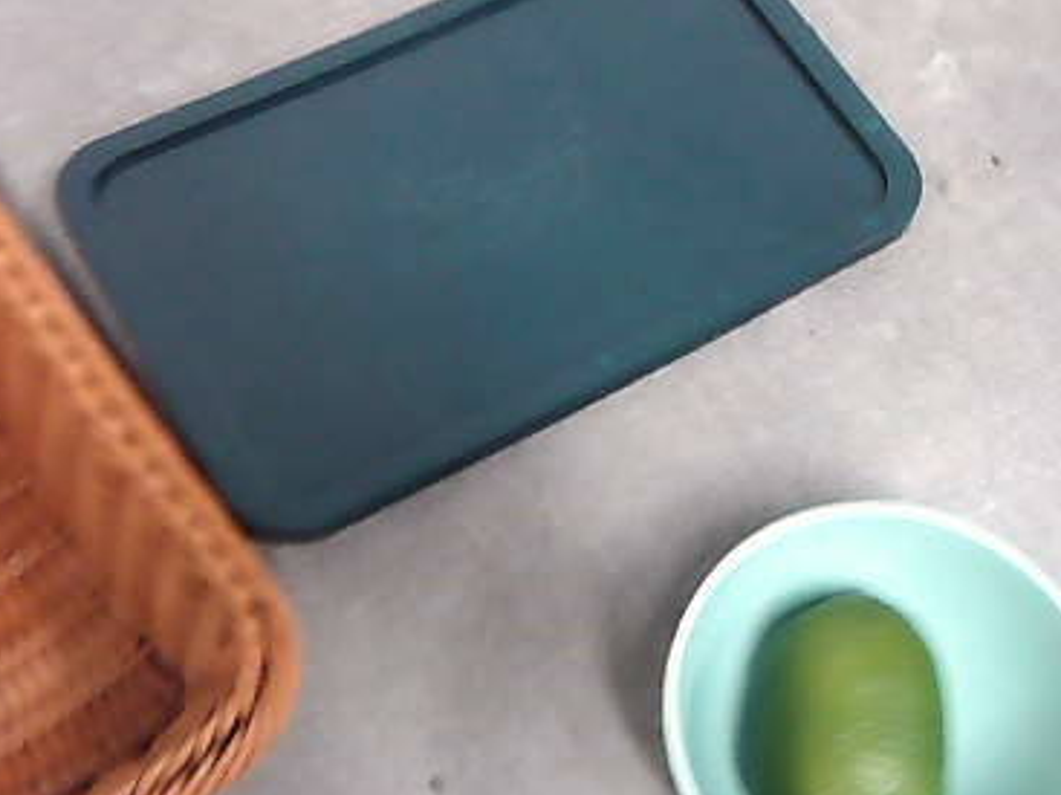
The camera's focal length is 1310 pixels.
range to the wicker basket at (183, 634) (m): 0.356
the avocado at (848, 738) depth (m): 0.345
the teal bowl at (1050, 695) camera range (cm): 35.9
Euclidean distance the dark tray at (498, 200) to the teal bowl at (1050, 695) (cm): 24.0
